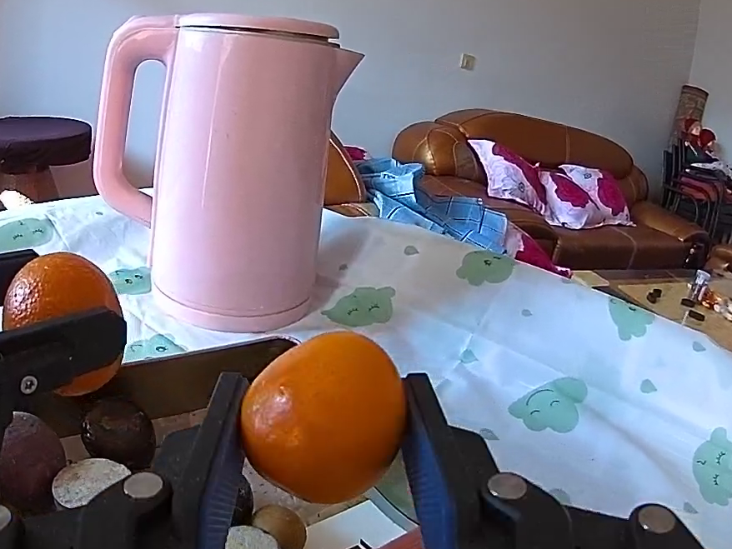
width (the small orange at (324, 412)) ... 3.3 centimeters
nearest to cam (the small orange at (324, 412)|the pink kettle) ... the small orange
